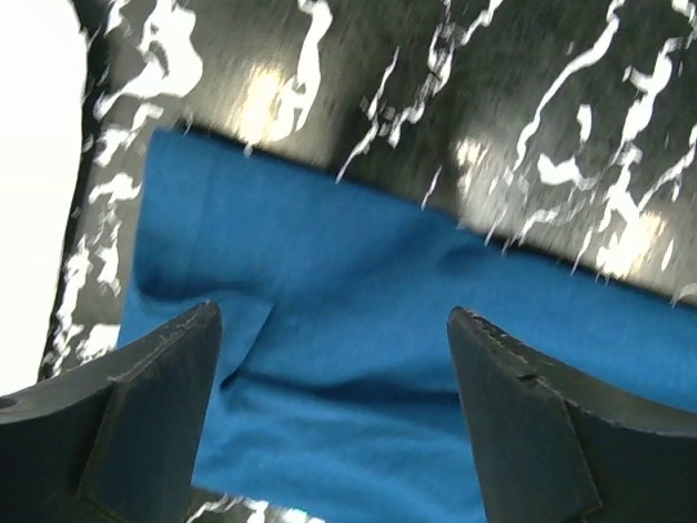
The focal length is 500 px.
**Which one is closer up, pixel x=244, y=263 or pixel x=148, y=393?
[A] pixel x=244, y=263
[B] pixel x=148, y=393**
[B]

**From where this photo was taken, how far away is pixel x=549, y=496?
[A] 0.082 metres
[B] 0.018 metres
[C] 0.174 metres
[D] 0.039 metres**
[A]

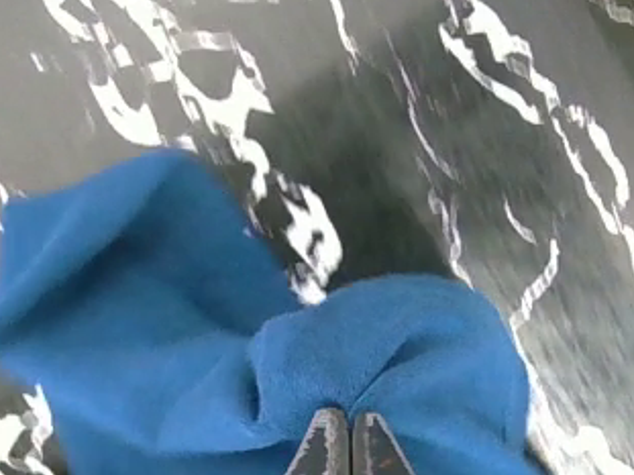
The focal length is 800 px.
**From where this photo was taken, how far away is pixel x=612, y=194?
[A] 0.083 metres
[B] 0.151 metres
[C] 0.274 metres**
[C]

